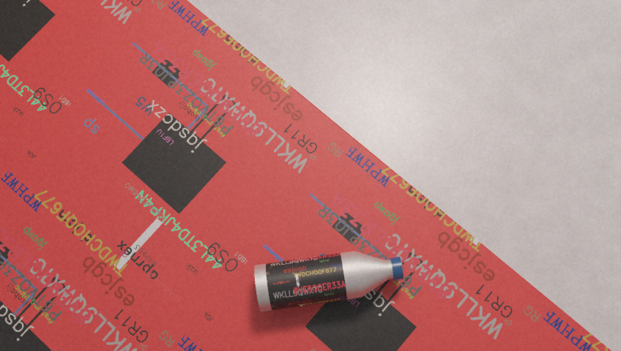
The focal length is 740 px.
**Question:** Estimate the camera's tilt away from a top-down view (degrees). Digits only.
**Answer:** 12

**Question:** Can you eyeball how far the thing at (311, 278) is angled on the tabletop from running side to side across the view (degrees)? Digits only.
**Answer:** 8

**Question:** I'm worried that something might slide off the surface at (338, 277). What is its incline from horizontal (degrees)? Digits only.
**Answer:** 6

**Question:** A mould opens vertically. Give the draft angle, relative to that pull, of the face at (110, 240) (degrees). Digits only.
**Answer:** 90

